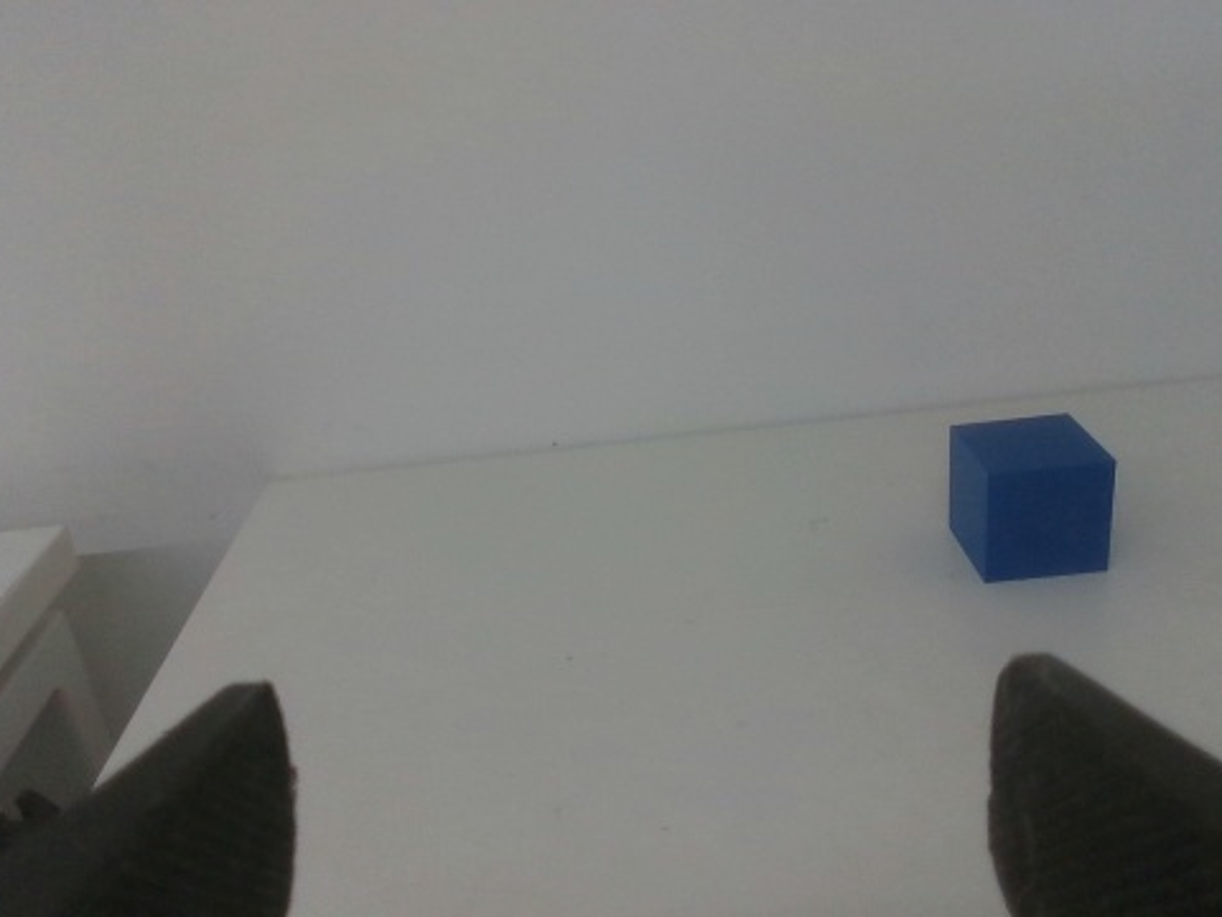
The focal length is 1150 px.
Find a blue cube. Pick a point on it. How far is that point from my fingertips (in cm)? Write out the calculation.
Where the fingertips would meet: pixel (651, 759), depth ≈ 11.9 cm
Blue cube: pixel (1029, 467), depth ≈ 45.9 cm
Ahead = object depth − fingertip depth = 45.9 − 11.9 = 34.0 cm
Right of the fingertips ≈ 16.1 cm
Down from the fingertips ≈ -2.8 cm
Distance = √(ahead² + right² + down²) = √(34.0² + 16.1² + (-2.8)²) = 37.7 cm
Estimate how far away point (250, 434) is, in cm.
64.1
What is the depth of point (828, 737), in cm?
40.4
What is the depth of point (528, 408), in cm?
64.0
